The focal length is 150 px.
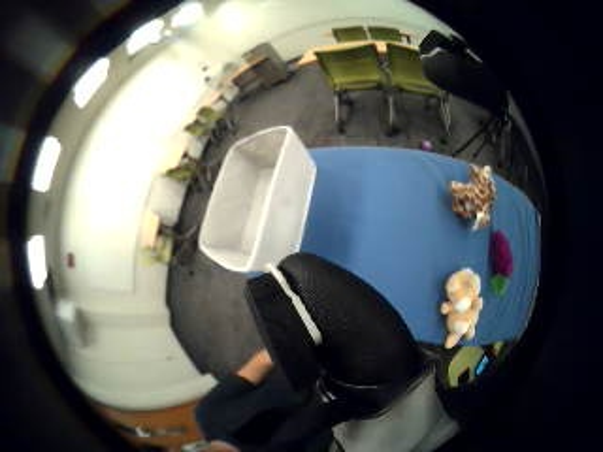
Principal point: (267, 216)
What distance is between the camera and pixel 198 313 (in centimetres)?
167.1

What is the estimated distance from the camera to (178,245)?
87.55 inches

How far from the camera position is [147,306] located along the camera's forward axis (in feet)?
6.56

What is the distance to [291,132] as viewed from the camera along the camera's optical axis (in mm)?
306

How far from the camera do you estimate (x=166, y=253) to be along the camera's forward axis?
1.90 m

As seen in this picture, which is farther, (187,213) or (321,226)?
(187,213)

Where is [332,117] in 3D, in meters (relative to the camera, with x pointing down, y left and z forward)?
(-1.125, -0.732, 1.371)

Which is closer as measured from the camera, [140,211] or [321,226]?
[321,226]

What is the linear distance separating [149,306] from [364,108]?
4.53 m

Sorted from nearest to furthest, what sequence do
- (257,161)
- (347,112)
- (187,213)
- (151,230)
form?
(257,161)
(347,112)
(151,230)
(187,213)

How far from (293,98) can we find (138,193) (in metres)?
3.05

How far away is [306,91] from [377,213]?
2494mm

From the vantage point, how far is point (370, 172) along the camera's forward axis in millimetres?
321

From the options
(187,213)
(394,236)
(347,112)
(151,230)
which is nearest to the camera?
(394,236)

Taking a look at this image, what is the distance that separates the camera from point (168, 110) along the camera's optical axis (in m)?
2.12

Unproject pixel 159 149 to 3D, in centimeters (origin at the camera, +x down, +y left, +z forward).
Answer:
(-126.2, 204.7, 218.6)

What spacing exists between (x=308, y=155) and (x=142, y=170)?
2.94 m

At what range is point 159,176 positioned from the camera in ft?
7.43

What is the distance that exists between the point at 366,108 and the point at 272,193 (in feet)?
5.76

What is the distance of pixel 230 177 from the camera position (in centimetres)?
48.0

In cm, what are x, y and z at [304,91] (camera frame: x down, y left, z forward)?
(-198.8, -57.4, 181.4)

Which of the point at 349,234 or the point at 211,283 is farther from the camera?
the point at 211,283

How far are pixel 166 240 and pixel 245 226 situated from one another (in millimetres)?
2126
